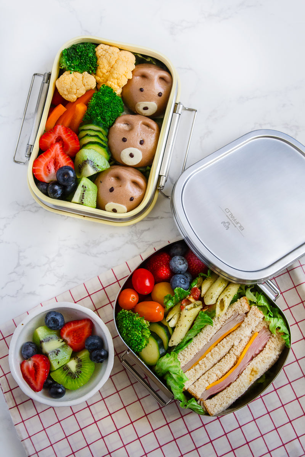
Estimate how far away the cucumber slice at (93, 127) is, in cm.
69.3
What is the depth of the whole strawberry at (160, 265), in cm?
68.5
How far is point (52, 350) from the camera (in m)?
0.666
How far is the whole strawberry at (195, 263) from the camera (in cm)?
68.7
